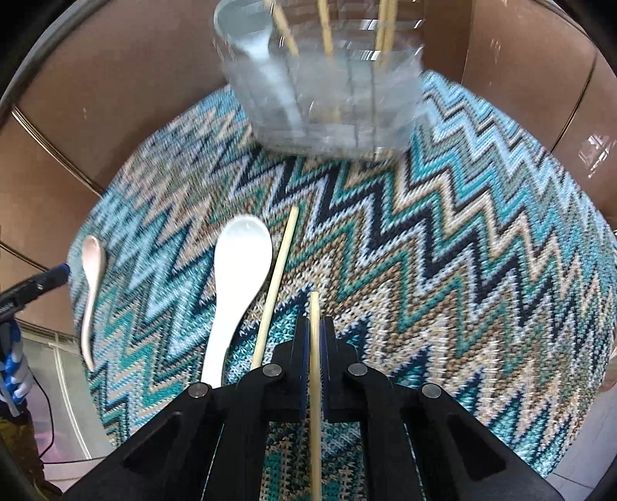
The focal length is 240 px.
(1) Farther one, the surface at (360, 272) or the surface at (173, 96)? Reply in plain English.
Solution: Farther: the surface at (173, 96)
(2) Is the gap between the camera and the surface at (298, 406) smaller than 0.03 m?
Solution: No.
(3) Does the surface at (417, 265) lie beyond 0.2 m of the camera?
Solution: No.
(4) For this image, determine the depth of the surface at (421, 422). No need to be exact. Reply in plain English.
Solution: Estimated at 0.05 m.
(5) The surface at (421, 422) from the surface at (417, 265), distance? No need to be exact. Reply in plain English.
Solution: That's roughly 0.10 m.
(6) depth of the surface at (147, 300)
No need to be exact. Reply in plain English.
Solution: Roughly 0.17 m from the viewpoint.
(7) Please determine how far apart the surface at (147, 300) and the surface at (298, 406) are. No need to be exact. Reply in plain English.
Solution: I'd say 0.17 m.
